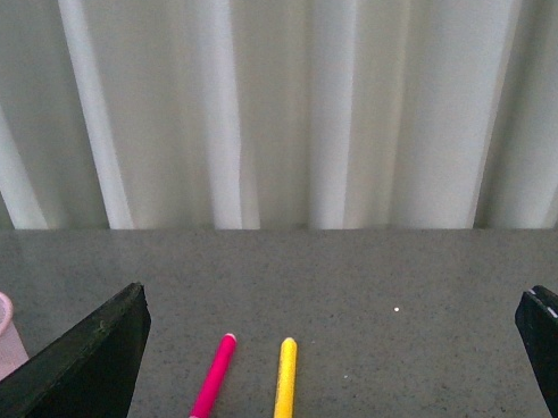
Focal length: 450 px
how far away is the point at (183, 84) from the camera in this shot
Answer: 58.1 cm
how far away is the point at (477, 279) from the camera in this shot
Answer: 54.4 cm
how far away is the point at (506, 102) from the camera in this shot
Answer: 56.9 cm
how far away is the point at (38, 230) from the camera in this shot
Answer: 66.3 cm
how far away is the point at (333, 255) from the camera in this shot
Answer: 59.7 cm
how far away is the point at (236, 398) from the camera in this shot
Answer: 41.0 cm
